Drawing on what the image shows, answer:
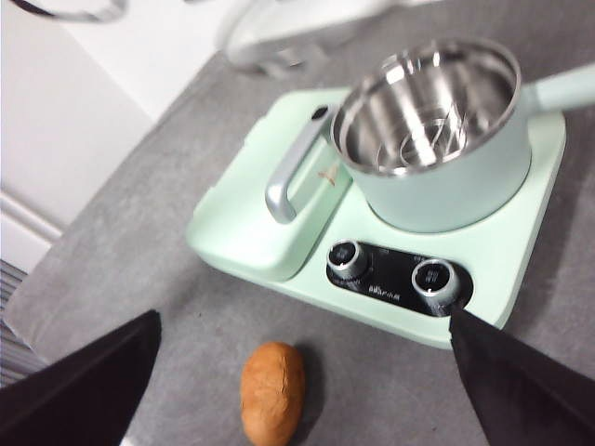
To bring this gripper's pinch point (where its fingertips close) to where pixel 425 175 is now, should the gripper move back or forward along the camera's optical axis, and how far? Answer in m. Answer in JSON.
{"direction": "forward", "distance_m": 0.187}

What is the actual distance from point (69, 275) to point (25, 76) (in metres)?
0.933

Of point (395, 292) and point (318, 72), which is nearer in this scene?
point (395, 292)

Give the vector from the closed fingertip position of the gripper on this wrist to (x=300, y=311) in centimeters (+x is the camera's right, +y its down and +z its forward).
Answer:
(-0.6, 6.9, 33.5)

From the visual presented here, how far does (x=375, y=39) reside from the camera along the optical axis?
72.2 cm

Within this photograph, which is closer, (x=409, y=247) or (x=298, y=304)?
(x=409, y=247)

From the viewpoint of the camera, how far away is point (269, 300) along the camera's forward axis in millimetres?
490

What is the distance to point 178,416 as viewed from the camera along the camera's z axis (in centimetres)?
45.3

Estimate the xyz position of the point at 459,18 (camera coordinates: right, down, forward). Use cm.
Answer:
(23.6, -31.1, 64.1)

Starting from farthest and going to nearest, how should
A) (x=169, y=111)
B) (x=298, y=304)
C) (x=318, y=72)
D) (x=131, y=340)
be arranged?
(x=169, y=111)
(x=318, y=72)
(x=298, y=304)
(x=131, y=340)

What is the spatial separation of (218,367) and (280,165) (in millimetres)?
235

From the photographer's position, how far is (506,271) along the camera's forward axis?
32.0 centimetres

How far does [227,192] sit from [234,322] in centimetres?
15.5

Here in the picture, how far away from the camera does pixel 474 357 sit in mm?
106

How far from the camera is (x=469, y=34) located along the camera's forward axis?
23.77 inches

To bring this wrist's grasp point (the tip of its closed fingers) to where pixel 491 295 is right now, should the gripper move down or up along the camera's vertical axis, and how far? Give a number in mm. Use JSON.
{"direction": "down", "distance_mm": 26}

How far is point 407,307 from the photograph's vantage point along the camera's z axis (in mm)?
341

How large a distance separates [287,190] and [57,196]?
1351 mm

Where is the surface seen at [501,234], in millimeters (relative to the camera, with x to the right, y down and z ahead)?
(159, 10, 340)

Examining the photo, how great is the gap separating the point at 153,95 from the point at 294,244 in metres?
1.273

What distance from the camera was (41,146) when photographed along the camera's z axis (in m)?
1.406

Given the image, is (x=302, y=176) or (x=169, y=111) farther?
(x=169, y=111)

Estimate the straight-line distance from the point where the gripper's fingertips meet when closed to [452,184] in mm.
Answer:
231

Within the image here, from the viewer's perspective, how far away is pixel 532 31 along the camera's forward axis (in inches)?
21.52

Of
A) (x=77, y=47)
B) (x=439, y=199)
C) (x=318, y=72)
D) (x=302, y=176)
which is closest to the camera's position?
(x=439, y=199)

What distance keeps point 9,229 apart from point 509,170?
1544 mm

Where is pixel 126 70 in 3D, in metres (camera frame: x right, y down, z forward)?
(-0.598, -0.510, 1.416)
